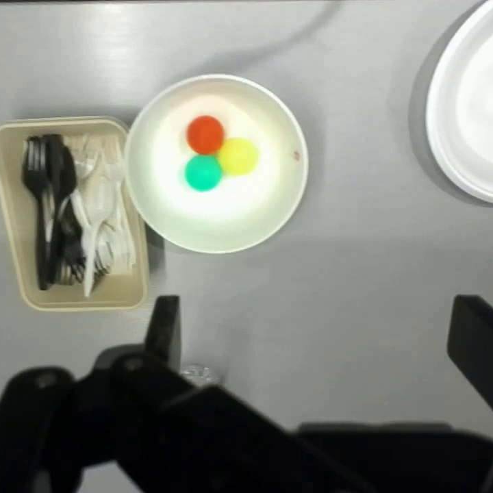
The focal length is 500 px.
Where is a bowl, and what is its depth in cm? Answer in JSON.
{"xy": [214, 229], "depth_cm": 54.0}
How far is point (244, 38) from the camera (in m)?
0.512
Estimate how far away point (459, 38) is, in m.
0.478
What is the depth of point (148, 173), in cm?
52.6
